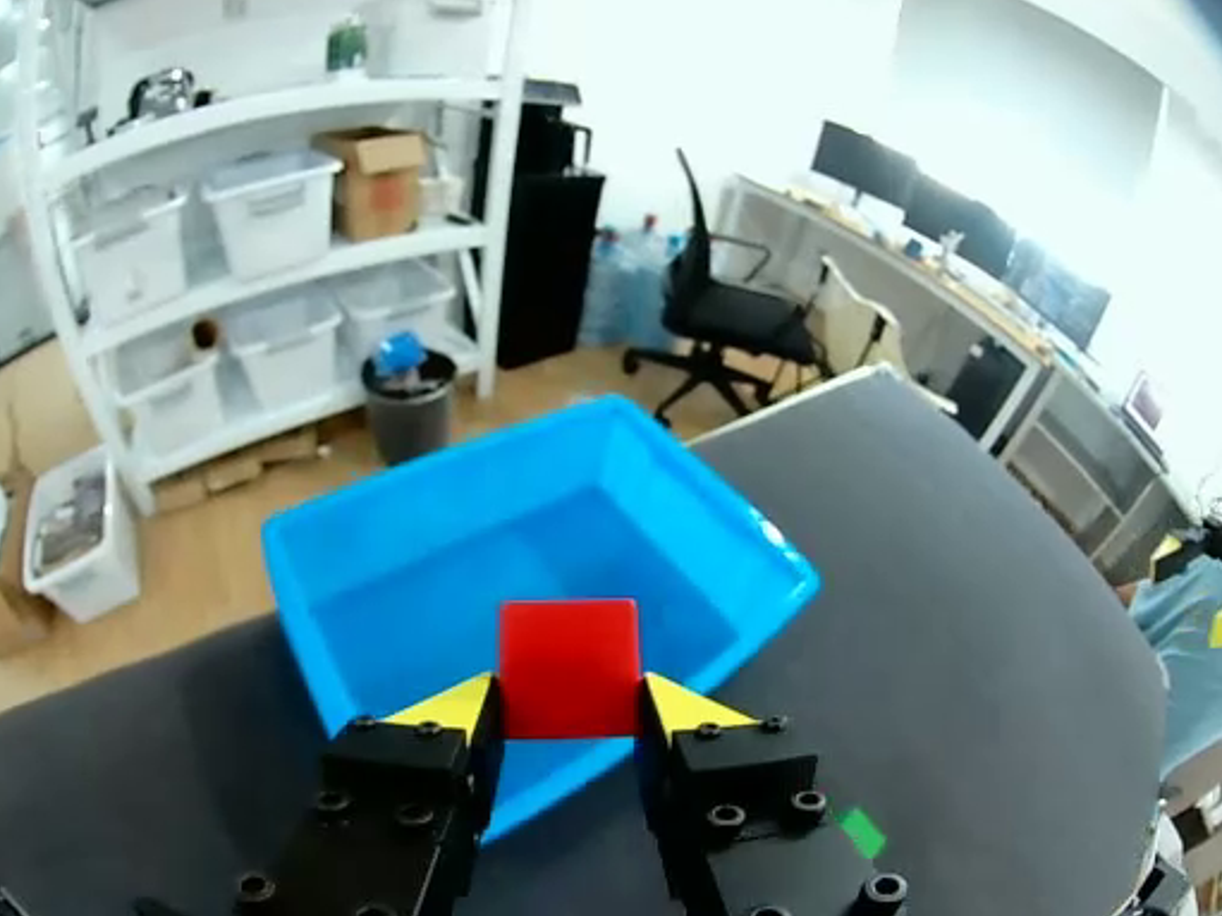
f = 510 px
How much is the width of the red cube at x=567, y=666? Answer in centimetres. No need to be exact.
About 3 cm across.
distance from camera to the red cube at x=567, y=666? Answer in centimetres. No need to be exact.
The red cube at x=567, y=666 sits about 12 cm away.
